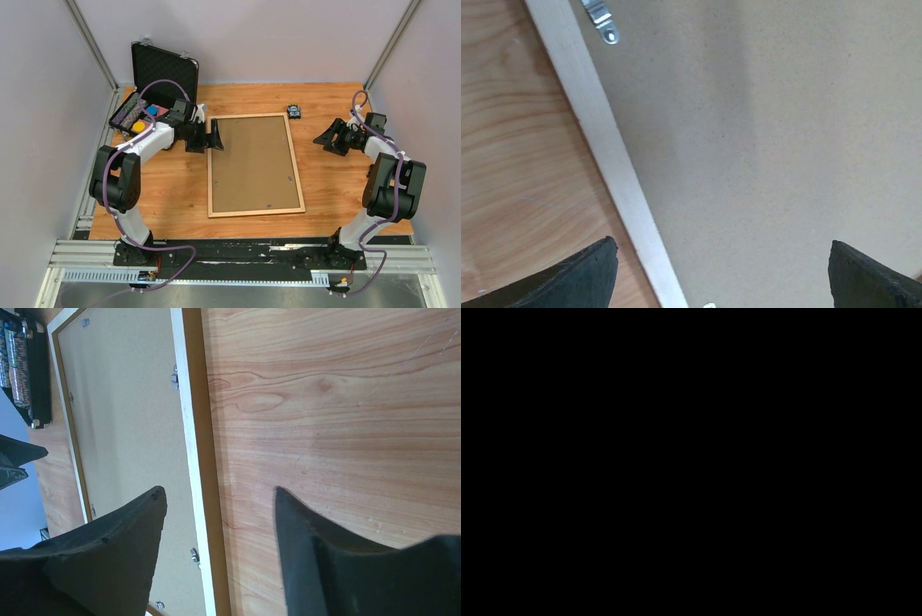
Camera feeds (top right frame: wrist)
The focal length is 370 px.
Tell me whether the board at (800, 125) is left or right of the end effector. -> right
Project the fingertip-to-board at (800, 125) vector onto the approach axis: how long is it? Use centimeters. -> 11.3
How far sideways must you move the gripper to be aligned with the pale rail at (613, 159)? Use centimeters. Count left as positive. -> 5.7
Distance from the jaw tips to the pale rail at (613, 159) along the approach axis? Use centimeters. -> 5.9
